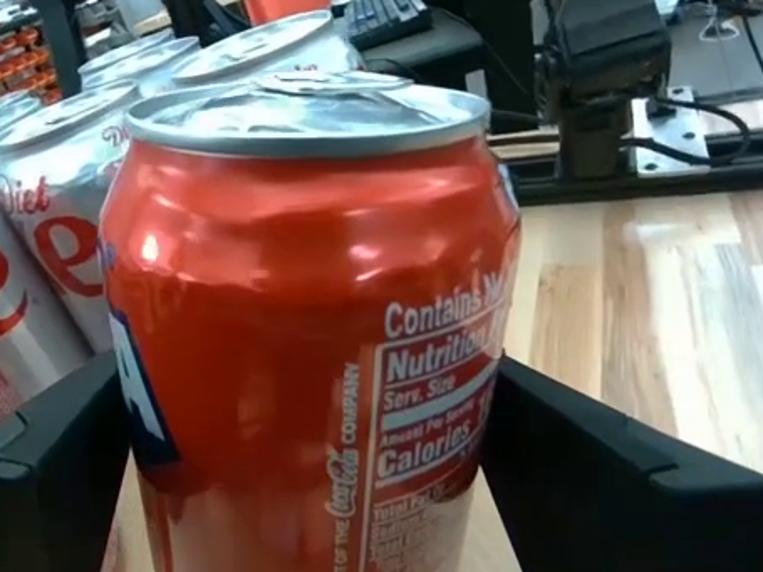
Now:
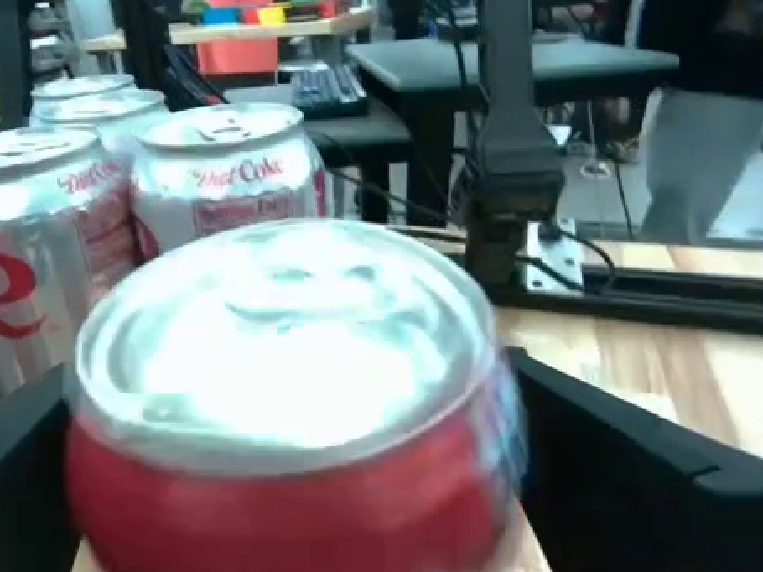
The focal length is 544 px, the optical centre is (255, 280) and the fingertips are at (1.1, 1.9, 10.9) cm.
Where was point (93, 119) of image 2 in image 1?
[131, 75]
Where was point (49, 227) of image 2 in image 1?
[103, 182]
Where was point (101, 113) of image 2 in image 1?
[139, 68]
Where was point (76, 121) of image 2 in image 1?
[115, 80]
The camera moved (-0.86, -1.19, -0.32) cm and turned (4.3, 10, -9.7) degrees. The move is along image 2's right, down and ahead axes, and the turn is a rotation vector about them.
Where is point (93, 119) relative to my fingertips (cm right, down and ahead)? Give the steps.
Same point in image 1: (131, 75)
Lens distortion: small
With the camera's turn undone = (131, 75) rotated by (-4.3, -10, 9.7) degrees = (66, 85)
Parallax in y = 85 - 119 = -34 px
Pixels from centre = 85 - 280 = -195 px
Depth = (focal length × move down - pixels from centre × move ahead) / parallax = (544 × (-1.19) - (-195) × (-0.32)) / (-34) = (-647.36 - 62.4) / (-34) = -709.76 / (-34) = 20.9 cm
Right of the camera = (x - centre x) × depth / focal length = (93 - 255) × 20.9 / 544 = -6.2 cm
Down from the camera = (y - centre y) × depth / focal length = (119 - 280) × 20.9 / 544 = -6.2 cm
Offset = (right, down, depth) - fingertips = (-6.2, -6.2, 20.9) - (1.1, 1.9, 10.9) = (-7.3, -8.1, 10.0) cm
Is that point where the fingertips would close? no
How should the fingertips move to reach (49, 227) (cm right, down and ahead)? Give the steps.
Same point in image 1: (103, 182)
Lens distortion: small
With the camera's turn undone = (103, 182) rotated by (-4.3, -10, 9.7) degrees = (14, 185)
Parallax in y = 185 - 227 = -42 px
Pixels from centre = 185 - 280 = -95 px
Depth = (focal length × move down - pixels from centre × move ahead) / parallax = (544 × (-1.19) - (-95) × (-0.32)) / (-42) = (-647.36 - 30.4) / (-42) = -677.76 / (-42) = 16.1 cm
Right of the camera = (x - centre x) × depth / focal length = (49 - 255) × 16.1 / 544 = -6.1 cm
Down from the camera = (y - centre y) × depth / focal length = (227 - 280) × 16.1 / 544 = -1.6 cm
Offset = (right, down, depth) - fingertips = (-6.1, -1.6, 16.1) - (1.1, 1.9, 10.9) = (-7.2, -3.5, 5.2) cm
Is that point where the fingertips would close? no
